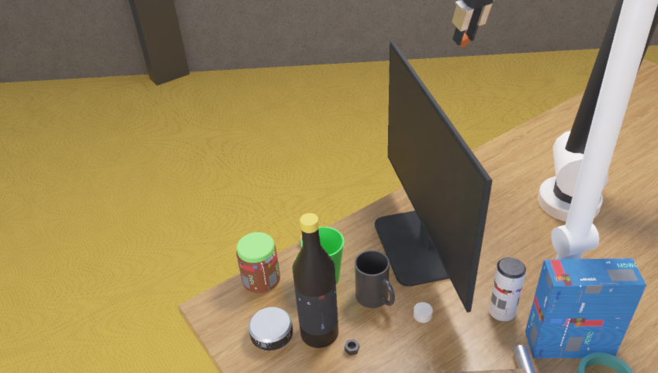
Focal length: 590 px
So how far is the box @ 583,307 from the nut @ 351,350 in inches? They're about 16.4 inches apart.
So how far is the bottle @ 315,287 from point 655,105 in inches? They're about 50.7 inches apart.
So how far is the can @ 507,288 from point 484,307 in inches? They're about 4.3 inches apart.
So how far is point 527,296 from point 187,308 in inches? They're about 27.7 inches apart.
